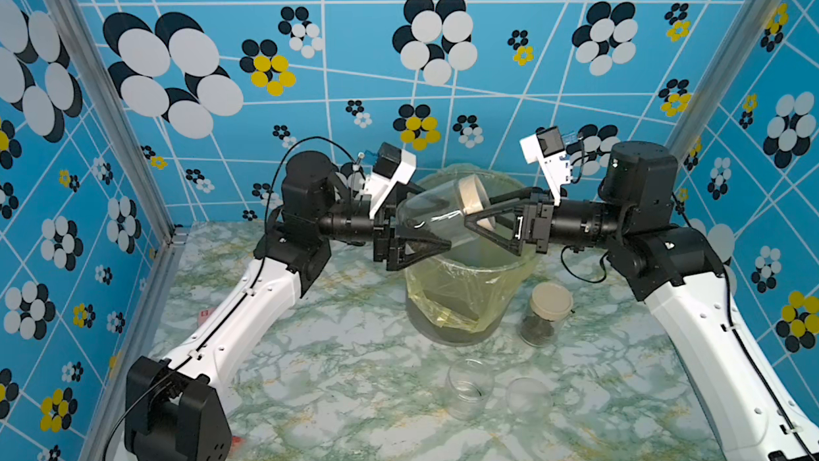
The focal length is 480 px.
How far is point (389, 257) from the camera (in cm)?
62.3
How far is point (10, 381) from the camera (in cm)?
74.5
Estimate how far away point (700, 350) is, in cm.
46.7
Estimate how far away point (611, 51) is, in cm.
91.8
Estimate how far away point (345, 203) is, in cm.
65.2
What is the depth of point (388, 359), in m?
1.003
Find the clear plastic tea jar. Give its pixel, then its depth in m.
(469, 380), 0.961 m
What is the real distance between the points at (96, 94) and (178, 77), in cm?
16.0
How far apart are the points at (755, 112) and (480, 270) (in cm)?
60.5
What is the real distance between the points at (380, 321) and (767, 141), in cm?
77.9
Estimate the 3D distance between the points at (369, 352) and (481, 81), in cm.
59.4
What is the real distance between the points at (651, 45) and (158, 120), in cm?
98.9
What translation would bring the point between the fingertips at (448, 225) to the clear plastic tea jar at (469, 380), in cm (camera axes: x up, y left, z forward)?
-27.8, -9.2, 30.4
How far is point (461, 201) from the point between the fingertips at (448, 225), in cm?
5.8
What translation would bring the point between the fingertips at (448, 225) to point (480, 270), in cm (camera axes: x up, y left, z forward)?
-6.0, -7.3, 12.8
